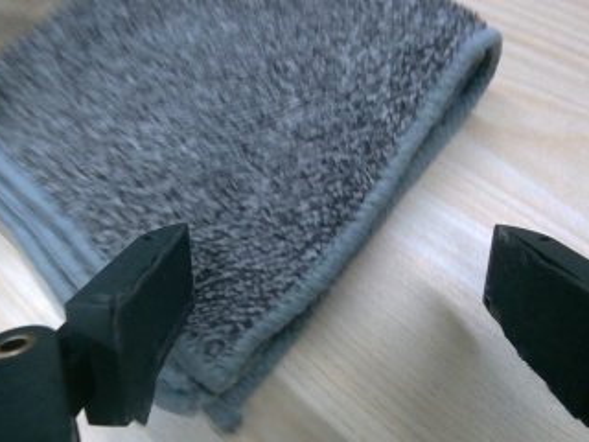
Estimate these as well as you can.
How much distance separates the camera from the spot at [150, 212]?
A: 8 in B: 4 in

B: 4 in

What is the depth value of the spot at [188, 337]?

3 in.

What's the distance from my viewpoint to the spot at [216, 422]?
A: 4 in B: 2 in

A: 4 in

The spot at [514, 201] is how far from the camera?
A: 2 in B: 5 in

B: 5 in

